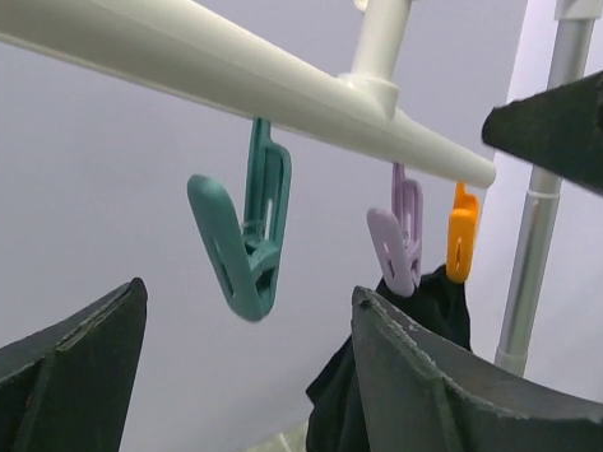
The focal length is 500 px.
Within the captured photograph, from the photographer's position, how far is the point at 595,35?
0.669 metres

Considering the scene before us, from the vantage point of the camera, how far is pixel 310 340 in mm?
645

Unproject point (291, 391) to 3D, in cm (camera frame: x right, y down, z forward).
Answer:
(-1.4, 21.8, 65.0)

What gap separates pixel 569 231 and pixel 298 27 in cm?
48.9

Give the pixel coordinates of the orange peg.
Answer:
[463, 233]

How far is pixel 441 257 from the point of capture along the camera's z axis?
787 millimetres

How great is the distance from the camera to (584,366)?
73.7 centimetres

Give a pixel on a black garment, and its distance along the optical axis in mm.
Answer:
[351,438], 271 mm

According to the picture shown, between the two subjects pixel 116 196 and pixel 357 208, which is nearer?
pixel 116 196

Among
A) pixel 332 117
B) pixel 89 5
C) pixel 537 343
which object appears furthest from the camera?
pixel 537 343

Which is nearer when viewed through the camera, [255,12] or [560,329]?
[255,12]

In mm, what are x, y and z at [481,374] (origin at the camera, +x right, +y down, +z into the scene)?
(30, 25, 85)

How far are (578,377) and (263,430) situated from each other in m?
0.467

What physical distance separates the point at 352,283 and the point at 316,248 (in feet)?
0.304

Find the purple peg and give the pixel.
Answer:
(399,242)

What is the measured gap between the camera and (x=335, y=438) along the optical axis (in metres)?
0.285

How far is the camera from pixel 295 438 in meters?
0.649

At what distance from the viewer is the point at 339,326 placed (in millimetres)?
675

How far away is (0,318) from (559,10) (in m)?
0.466

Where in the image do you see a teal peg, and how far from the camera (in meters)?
(245, 246), 0.148 meters

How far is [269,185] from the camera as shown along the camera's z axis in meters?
0.150
